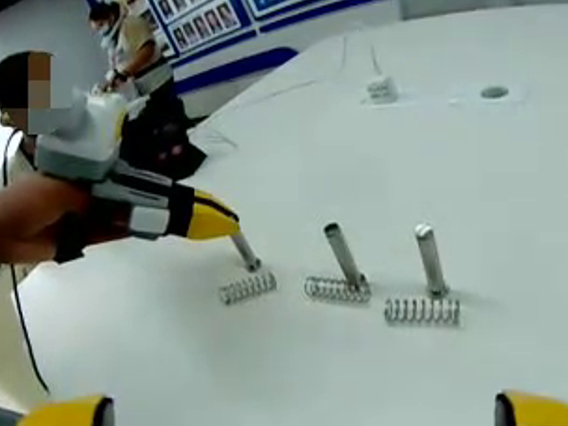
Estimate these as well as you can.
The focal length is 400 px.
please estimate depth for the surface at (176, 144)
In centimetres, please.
Approximately 66.6 centimetres
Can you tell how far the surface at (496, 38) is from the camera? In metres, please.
Approximately 0.632 metres
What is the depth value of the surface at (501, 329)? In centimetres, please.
Approximately 20.9 centimetres
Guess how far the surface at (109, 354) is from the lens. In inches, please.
Approximately 14.0 inches
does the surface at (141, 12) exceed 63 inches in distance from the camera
Yes
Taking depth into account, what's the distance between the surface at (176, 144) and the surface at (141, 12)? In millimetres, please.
Approximately 3661 millimetres
